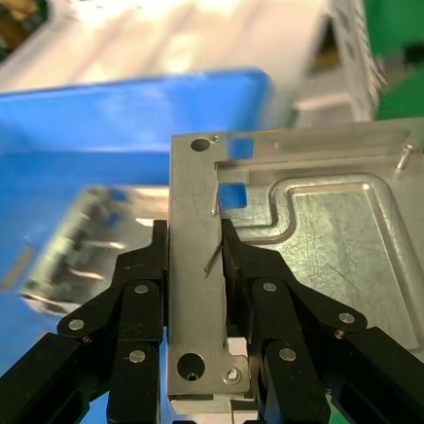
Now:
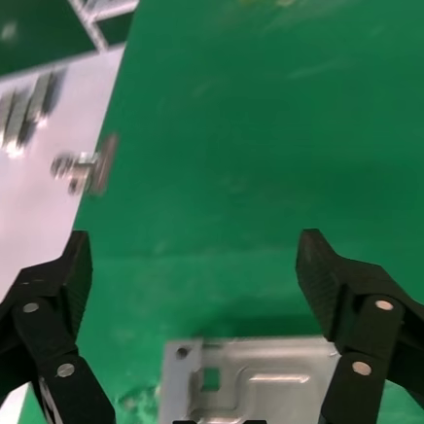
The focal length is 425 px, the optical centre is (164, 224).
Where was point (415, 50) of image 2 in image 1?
out of view
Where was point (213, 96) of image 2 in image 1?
out of view
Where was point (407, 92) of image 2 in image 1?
out of view
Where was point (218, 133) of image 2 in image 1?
out of view
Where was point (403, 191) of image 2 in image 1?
out of view
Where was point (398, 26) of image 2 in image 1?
out of view
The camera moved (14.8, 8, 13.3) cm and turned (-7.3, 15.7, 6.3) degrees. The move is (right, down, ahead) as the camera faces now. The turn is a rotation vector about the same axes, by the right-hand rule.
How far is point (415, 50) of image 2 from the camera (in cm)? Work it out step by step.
In image 1: out of view, so can't triangulate
Estimated depth ≈ 39.3 cm
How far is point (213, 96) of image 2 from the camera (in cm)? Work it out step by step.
In image 1: out of view, so can't triangulate
Estimated depth ≈ 44.8 cm
